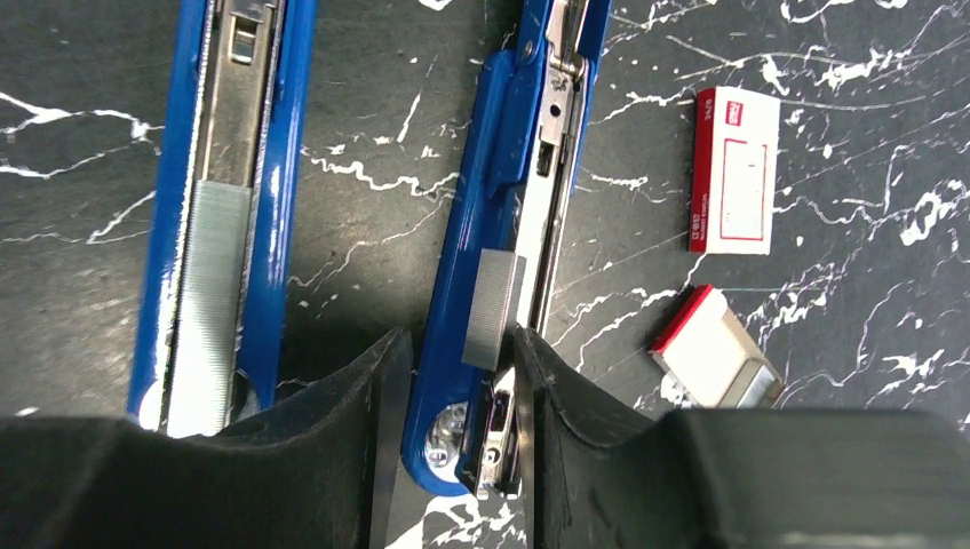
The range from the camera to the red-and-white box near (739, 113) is 20.7 centimeters.
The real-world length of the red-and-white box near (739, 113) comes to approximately 6.8 centimeters.
